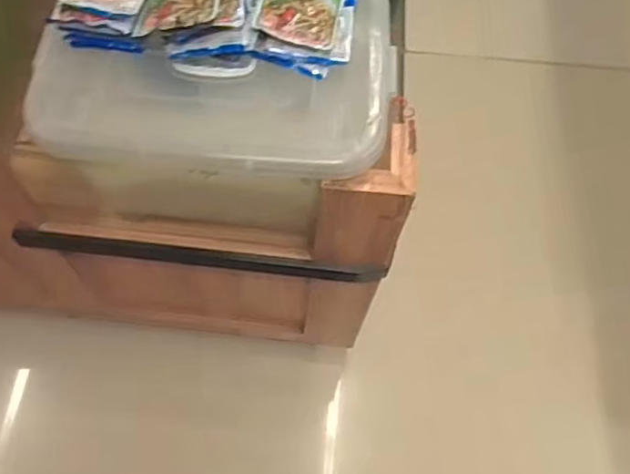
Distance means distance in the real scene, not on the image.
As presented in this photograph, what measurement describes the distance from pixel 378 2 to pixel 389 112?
162mm

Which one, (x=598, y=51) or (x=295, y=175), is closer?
(x=295, y=175)

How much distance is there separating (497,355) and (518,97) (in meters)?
0.80

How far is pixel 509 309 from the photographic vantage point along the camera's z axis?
6.165 feet

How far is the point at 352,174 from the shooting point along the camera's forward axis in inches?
29.09

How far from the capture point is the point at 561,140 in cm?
184.6

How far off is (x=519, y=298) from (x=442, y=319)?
0.807 ft

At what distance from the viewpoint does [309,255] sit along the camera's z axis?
3.172 feet

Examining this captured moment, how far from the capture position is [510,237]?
73.21 inches

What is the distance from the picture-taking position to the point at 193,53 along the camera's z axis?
736mm

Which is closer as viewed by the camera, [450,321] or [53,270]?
[53,270]

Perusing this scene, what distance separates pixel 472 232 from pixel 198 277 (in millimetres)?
1071

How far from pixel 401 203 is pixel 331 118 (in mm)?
141

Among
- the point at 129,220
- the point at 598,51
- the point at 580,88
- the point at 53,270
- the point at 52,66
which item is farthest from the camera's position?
the point at 598,51

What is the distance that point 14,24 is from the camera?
1.02 m

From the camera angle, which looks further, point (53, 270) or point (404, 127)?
point (53, 270)

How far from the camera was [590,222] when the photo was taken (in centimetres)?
189.0

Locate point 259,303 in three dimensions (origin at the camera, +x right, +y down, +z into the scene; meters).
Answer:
(-0.111, 0.133, 1.174)

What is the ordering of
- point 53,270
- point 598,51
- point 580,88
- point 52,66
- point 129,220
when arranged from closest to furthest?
point 52,66 < point 129,220 < point 53,270 < point 580,88 < point 598,51

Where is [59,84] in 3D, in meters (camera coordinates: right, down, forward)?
(-0.327, -0.195, 0.720)

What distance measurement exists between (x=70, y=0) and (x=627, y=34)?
1851mm

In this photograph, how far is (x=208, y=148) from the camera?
28.88 inches

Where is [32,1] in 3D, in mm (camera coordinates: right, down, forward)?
(-525, -437, 1035)
